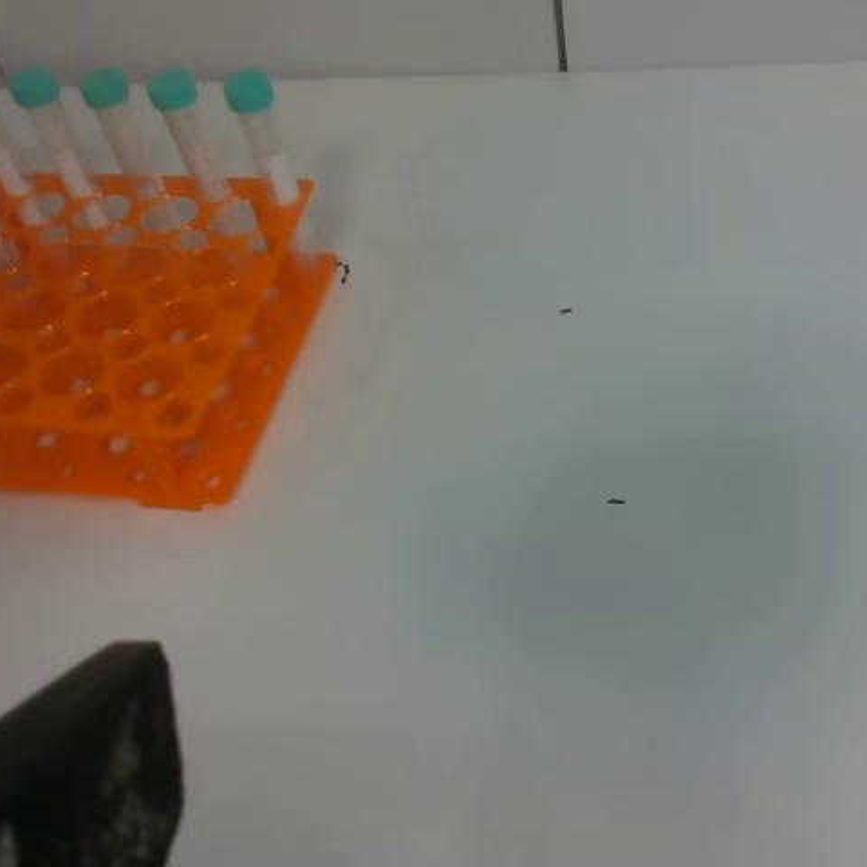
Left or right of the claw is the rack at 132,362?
left
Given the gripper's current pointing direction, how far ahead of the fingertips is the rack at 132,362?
36.1 centimetres
